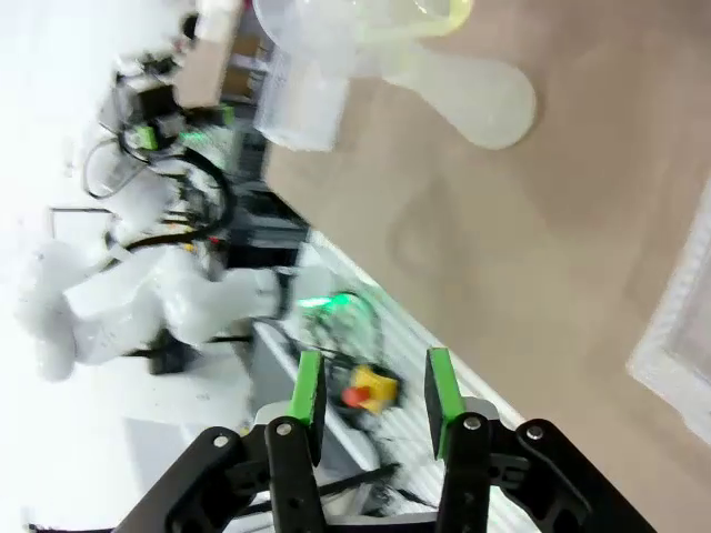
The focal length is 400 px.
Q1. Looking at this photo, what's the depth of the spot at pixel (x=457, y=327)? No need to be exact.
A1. 0.49 metres.

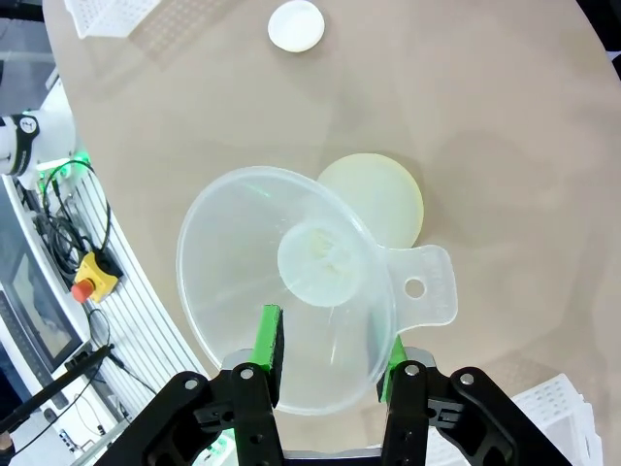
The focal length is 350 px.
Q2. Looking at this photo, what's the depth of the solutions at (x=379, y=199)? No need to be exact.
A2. 0.30 metres.

